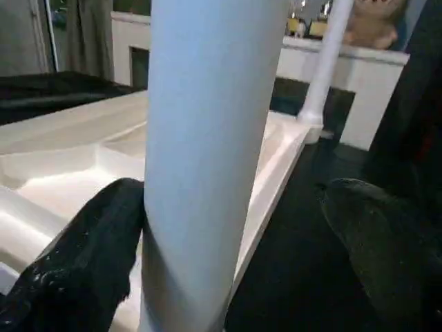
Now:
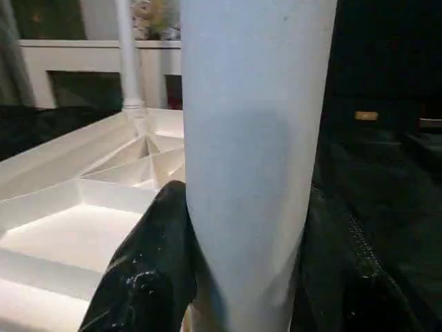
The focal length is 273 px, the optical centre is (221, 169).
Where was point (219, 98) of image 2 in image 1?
moved
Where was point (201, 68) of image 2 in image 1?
moved
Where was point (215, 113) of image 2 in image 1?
moved
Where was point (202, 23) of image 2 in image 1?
moved
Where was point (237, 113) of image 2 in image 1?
moved
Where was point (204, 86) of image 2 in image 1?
moved
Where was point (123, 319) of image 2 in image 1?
on the gripper
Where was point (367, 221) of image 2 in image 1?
out of view
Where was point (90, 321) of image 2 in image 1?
on the gripper
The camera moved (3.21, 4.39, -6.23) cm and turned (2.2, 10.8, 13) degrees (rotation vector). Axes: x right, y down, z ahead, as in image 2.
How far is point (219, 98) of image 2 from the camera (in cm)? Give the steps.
Match in image 1: it moved, so can't triangulate
Depth by eye ≈ 6.2 cm
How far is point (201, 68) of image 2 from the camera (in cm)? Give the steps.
Match in image 1: it moved, so can't triangulate
Depth by eye ≈ 6.3 cm
